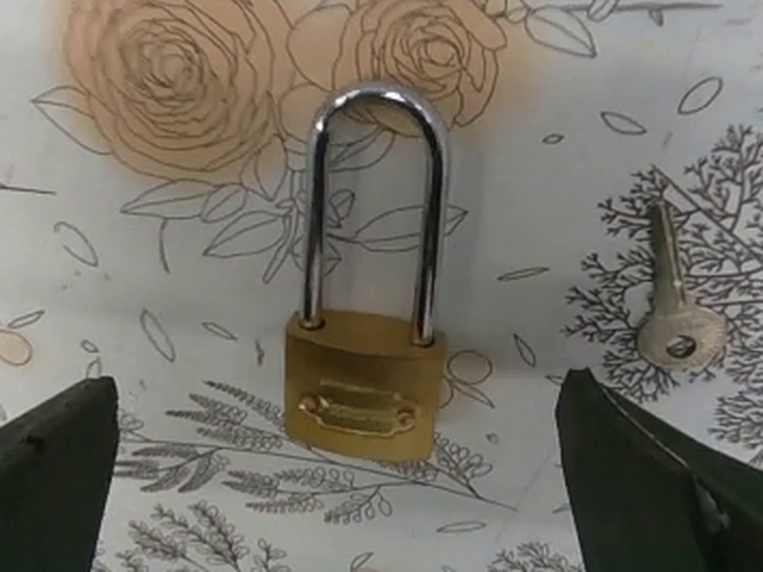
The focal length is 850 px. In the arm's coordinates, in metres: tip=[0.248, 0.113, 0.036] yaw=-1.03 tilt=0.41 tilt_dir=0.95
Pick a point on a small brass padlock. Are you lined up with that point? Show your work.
Small brass padlock: at (362, 370)
Spot straight below the gripper: (348, 368)
Error right in the picture ≈ 0.002 m
Error up in the picture ≈ 0.000 m
Picture right, in the arm's axes = (cos(yaw), sin(yaw)) = (cos(-1.03), sin(-1.03)) = (0.515, -0.857)
Picture up, in the arm's axes = (-sin(yaw), cos(yaw)) = (0.857, 0.515)
Move = error right * picture right + error up * picture up = 0.002 * (0.515, -0.857) + 0.000 * (0.857, 0.515) = (0.001, -0.002) m
Target = tip + move = (0.248, 0.113) + (0.001, -0.002) = (0.249, 0.111) m
Length of the move = sqrt(0.001^2 + (-0.002)^2) = 0.002 m
Lined up (within 0.02 m)? 0.002 < 0.02, so yes
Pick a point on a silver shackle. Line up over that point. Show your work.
Silver shackle: at (368, 91)
Spot straight below the gripper: (348, 368)
Error right in the picture ≈ 0.002 m
Error up in the picture ≈ 0.050 m
Picture right, in the arm's axes = (cos(yaw), sin(yaw)) = (cos(-1.03), sin(-1.03)) = (0.515, -0.857)
Picture up, in the arm's axes = (-sin(yaw), cos(yaw)) = (0.857, 0.515)
Move = error right * picture right + error up * picture up = 0.002 * (0.515, -0.857) + 0.050 * (0.857, 0.515) = (0.044, 0.024) m
Target = tip + move = (0.248, 0.113) + (0.044, 0.024) = (0.292, 0.137) m
Length of the move = sqrt(0.044^2 + 0.024^2) = 0.050 m
Lined up already (within 0.02 m)? 0.050 >= 0.02, so no
